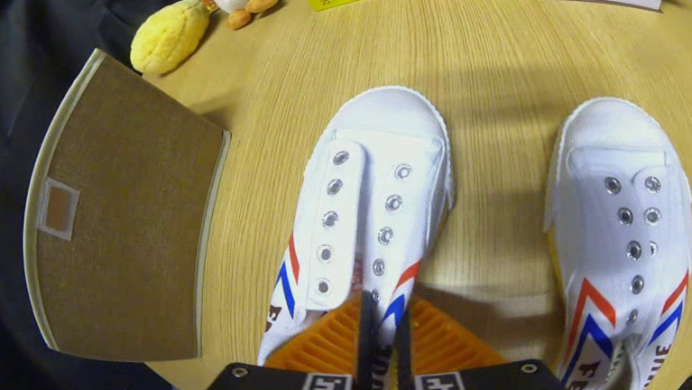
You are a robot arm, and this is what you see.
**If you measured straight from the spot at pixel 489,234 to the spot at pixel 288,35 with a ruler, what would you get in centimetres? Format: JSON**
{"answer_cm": 33.5}

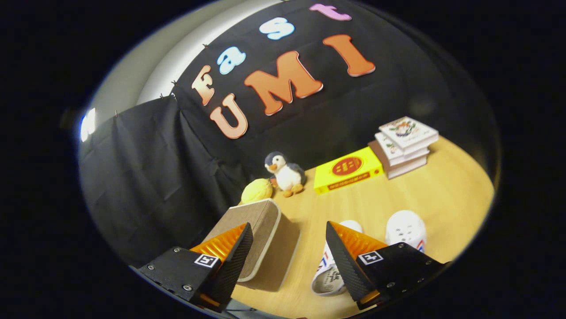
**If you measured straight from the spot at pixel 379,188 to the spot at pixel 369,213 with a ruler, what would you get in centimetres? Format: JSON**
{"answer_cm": 11.5}

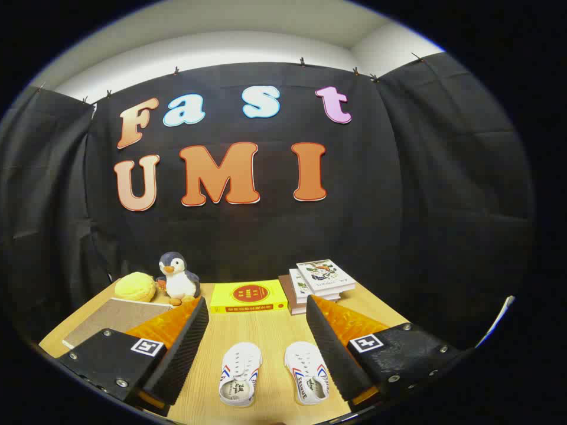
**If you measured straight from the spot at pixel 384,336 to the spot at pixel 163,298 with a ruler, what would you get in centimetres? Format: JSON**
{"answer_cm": 74.8}

